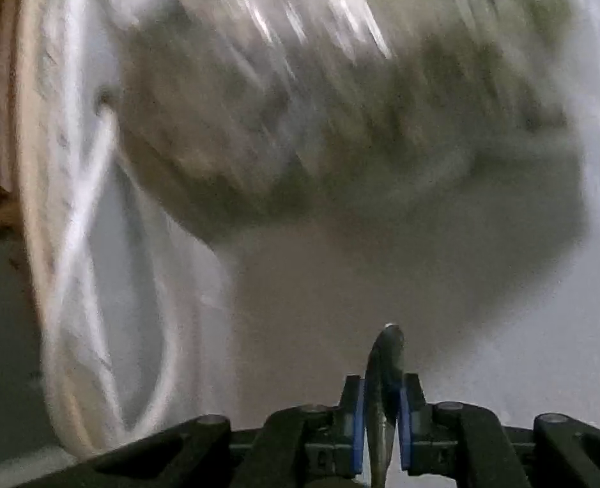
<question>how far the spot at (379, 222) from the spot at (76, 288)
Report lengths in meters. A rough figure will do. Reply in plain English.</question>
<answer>The direct distance between the spot at (379, 222) and the spot at (76, 288) works out to 0.36 m.</answer>
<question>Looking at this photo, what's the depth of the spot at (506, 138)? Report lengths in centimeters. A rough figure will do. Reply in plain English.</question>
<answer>The range from the camera to the spot at (506, 138) is 20 cm.</answer>
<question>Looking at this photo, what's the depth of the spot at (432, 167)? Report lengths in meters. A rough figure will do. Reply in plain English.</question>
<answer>Relative to the camera, the spot at (432, 167) sits at a depth of 0.21 m.</answer>
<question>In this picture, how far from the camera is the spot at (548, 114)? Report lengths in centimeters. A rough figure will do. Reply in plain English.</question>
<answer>Looking through the camera, the spot at (548, 114) is about 19 cm away.</answer>
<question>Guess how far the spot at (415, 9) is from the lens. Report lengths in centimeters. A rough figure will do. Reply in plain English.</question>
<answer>The camera sees the spot at (415, 9) at a depth of 16 cm.</answer>
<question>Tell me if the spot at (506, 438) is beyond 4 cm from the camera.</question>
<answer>yes</answer>
